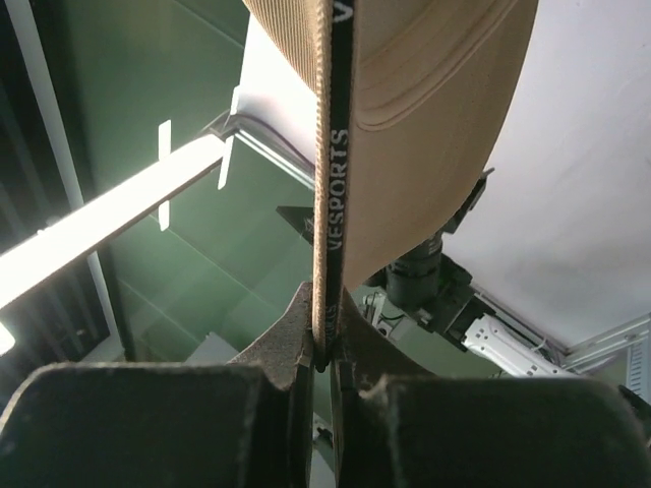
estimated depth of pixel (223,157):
874 mm
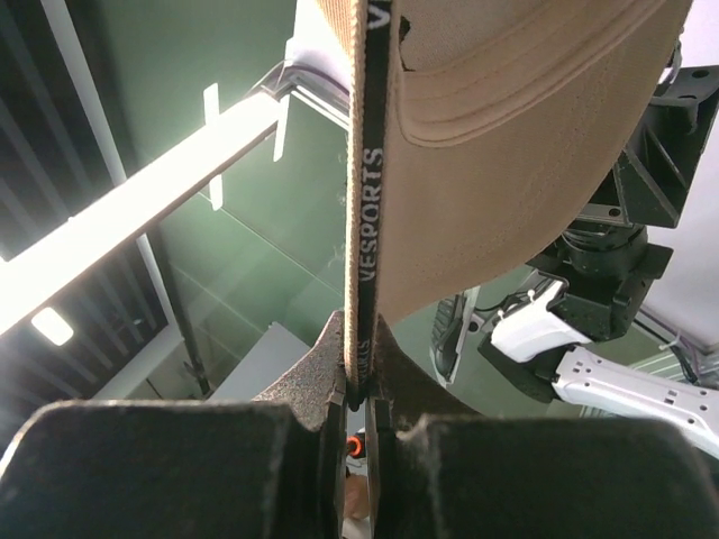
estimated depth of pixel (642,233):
303 mm
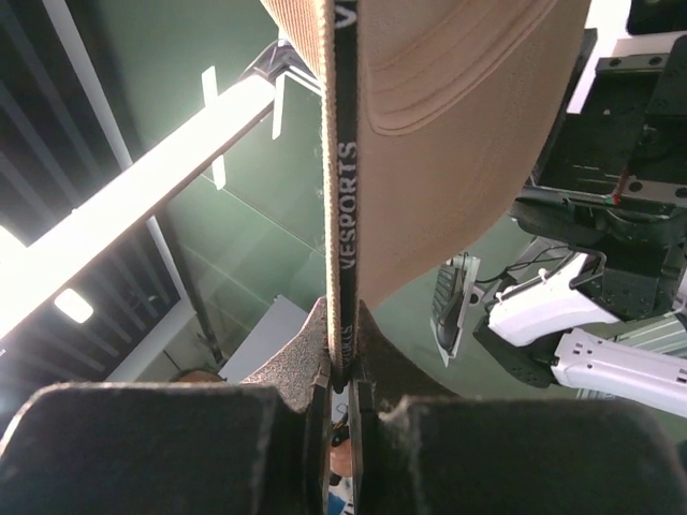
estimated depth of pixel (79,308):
2884 mm
